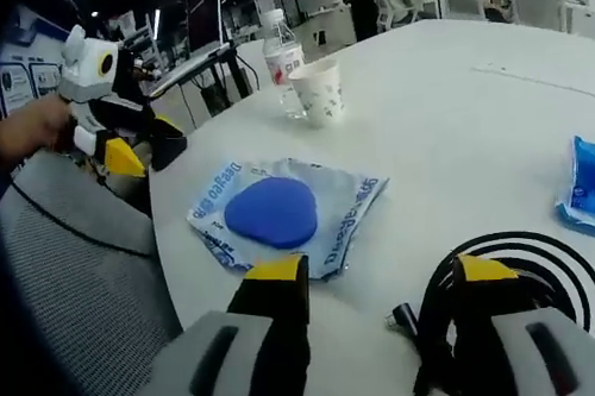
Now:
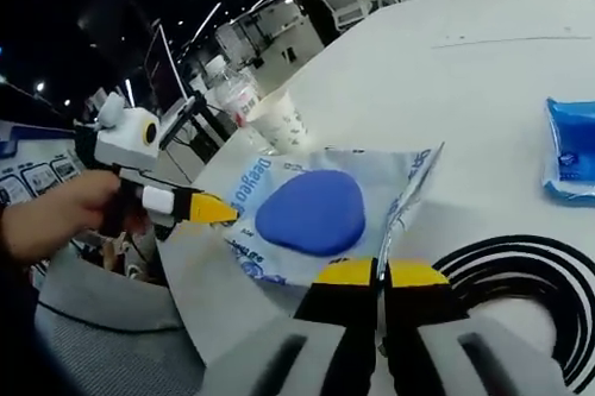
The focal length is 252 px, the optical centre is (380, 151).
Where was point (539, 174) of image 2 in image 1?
[552, 198]
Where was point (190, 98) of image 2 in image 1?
[226, 43]
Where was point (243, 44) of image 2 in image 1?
[277, 14]
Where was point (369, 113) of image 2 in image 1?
[405, 108]
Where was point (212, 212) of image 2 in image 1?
moved
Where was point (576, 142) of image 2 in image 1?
[589, 179]
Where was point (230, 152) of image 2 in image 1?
[250, 107]
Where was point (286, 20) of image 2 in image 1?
[326, 4]
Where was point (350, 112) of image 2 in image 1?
[386, 102]
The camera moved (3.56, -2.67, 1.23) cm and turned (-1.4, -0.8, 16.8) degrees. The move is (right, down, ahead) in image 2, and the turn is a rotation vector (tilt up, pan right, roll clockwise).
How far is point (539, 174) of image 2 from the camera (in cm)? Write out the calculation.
Match in image 1: (552, 198)
Lens distortion: too large to triangulate
Depth by eye ≈ 16.8 cm
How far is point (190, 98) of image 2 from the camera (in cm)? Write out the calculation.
Match in image 1: (226, 43)
Lens distortion: too large to triangulate
Depth by eye ≈ 53.7 cm
